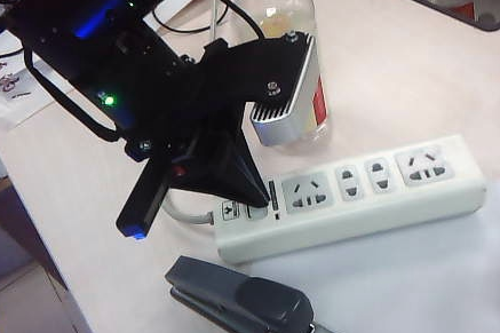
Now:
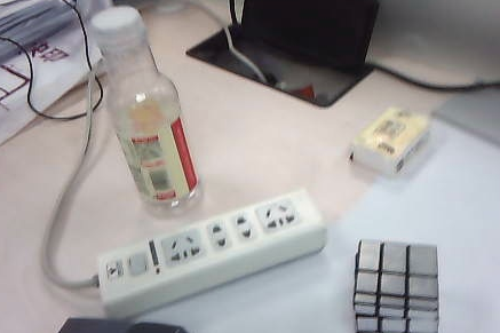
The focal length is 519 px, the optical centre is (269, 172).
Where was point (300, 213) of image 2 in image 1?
[452, 165]
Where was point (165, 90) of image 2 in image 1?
[299, 4]
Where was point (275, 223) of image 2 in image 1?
[419, 174]
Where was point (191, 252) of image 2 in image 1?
[316, 199]
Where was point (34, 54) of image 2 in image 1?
out of view
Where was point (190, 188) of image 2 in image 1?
[318, 122]
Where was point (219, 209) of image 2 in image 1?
[350, 151]
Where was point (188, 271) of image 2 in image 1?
[311, 221]
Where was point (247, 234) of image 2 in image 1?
[384, 184]
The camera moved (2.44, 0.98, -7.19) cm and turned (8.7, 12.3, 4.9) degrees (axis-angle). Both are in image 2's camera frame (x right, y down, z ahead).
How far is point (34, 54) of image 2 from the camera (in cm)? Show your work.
Same point in image 1: out of view, so can't triangulate
Depth by eye: about 75.7 cm
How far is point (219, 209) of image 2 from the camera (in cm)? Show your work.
Same point in image 1: (350, 151)
Lens distortion: small
Corrected for the turn = (350, 151) rotated by (-8.7, -12.3, -4.9) degrees = (239, 228)
Disparity in x = 239 - 219 = 20 px
Pixels from centre = 239 - 269 = -30 px
Depth = (focal length * move right - pixels from centre * move ahead) / disparity = (519 * 2.44 - (-30) * (-7.19)) / 20 = (1266.36 - 215.7) / 20 = 1050.66 / 20 = 52.5 cm
